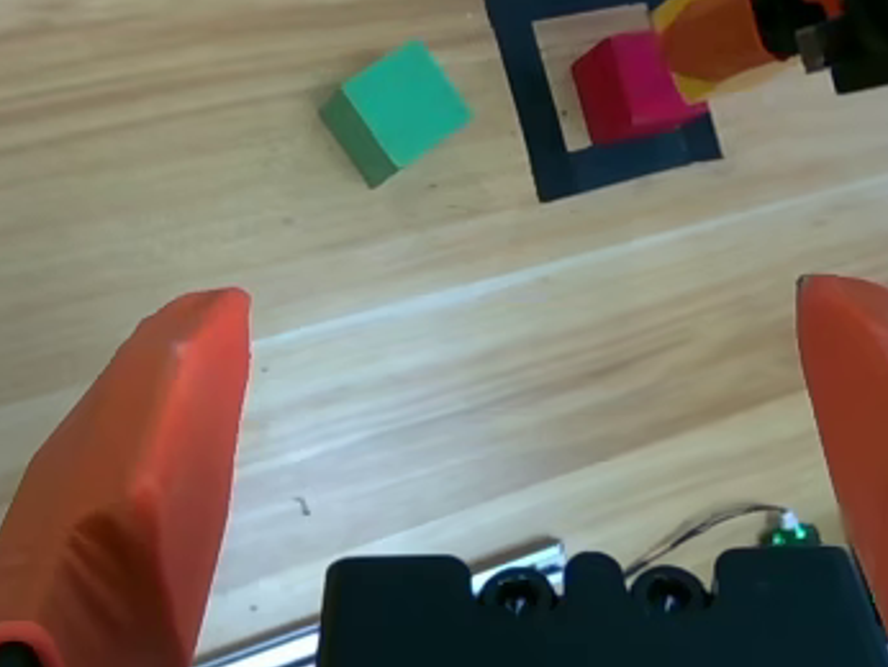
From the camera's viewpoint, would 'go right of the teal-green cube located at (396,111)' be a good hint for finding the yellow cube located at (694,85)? Yes
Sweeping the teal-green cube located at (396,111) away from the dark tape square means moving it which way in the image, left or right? Left
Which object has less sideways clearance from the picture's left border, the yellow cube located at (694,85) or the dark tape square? The dark tape square
